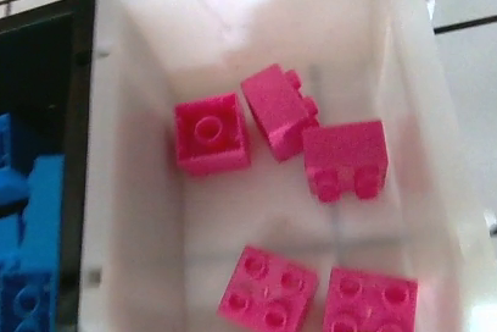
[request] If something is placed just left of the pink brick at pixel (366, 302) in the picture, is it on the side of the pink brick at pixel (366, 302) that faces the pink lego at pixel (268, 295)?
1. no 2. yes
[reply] 2
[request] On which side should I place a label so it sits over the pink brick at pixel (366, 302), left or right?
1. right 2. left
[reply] 1
